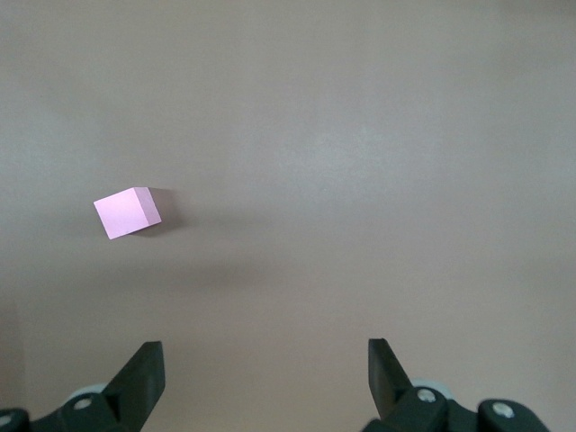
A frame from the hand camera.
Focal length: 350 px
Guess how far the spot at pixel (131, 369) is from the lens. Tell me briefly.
The camera is separated from the spot at pixel (131, 369) by 0.124 meters.
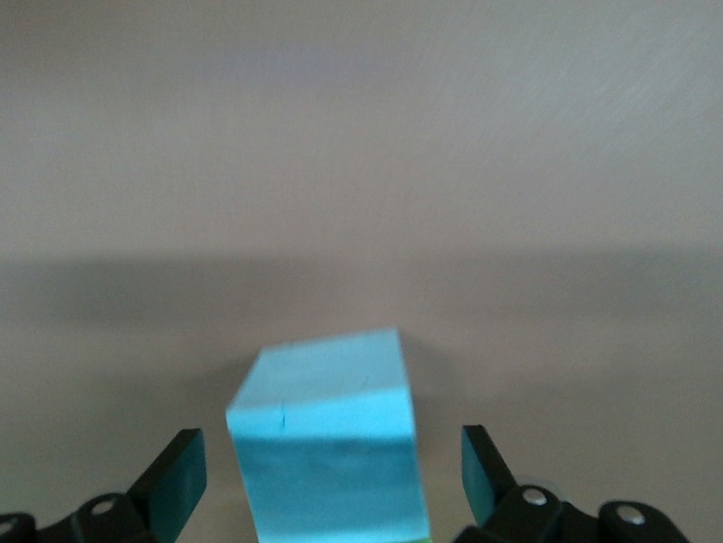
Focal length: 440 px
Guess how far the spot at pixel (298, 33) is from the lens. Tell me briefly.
The camera is separated from the spot at pixel (298, 33) by 0.173 meters.
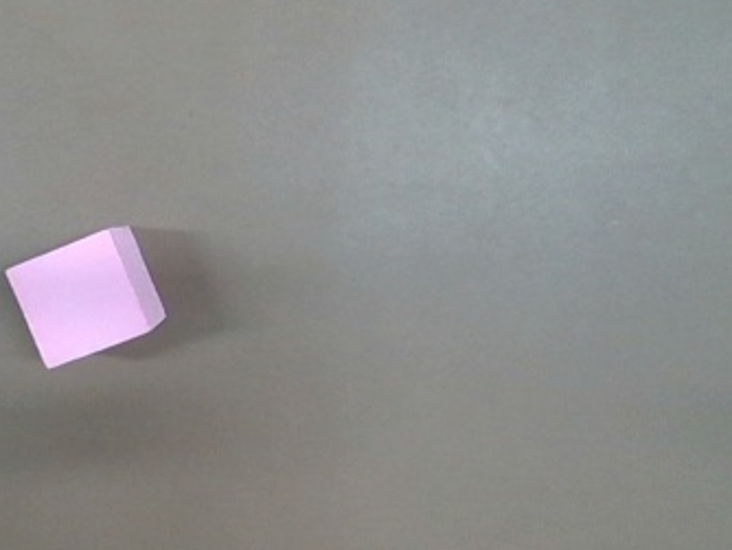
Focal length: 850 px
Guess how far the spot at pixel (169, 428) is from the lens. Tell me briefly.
The camera is separated from the spot at pixel (169, 428) by 0.505 meters.
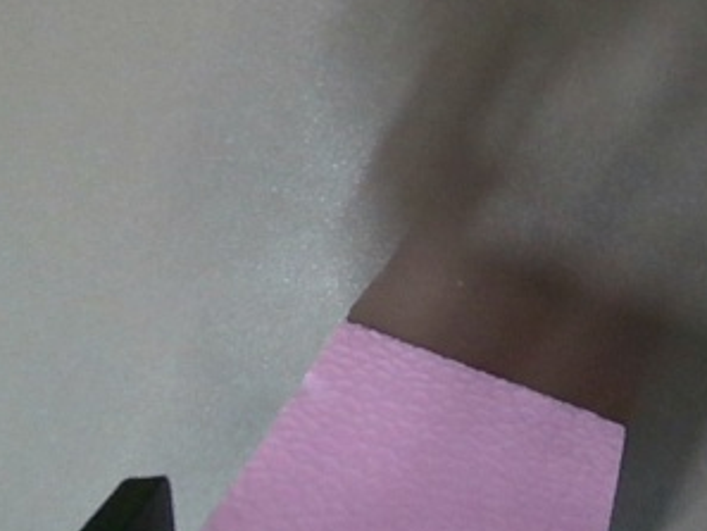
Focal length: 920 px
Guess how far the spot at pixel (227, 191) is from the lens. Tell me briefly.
The camera is separated from the spot at pixel (227, 191) by 0.181 meters.
